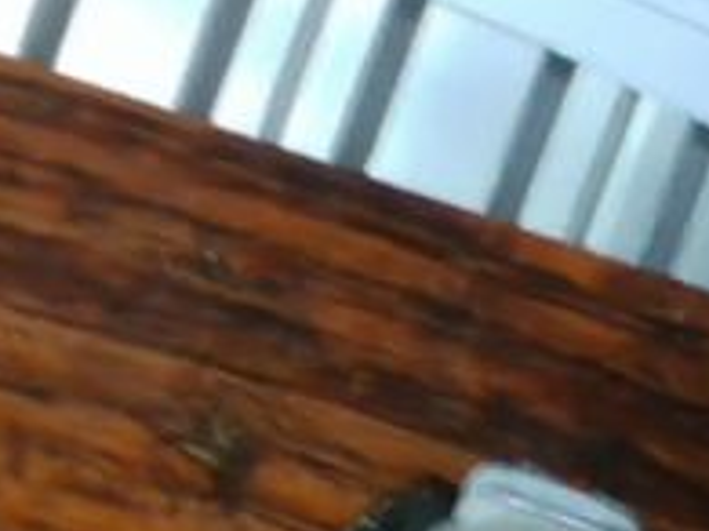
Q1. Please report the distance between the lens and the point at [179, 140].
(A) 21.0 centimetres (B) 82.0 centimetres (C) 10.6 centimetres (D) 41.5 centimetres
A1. D

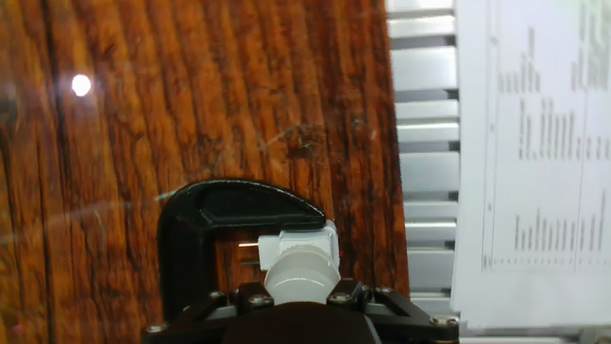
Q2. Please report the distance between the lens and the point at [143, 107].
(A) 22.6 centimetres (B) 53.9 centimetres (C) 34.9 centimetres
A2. C

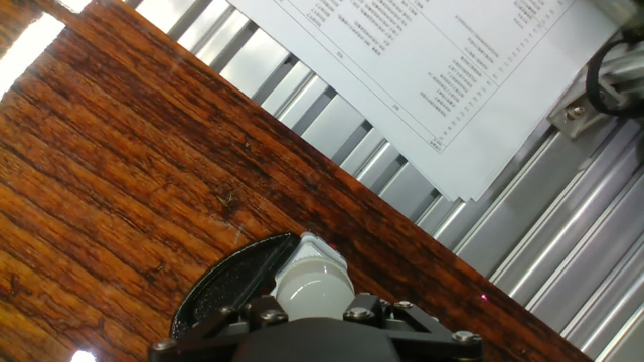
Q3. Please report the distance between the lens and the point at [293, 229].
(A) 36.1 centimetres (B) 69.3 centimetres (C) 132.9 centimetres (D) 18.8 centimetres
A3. A

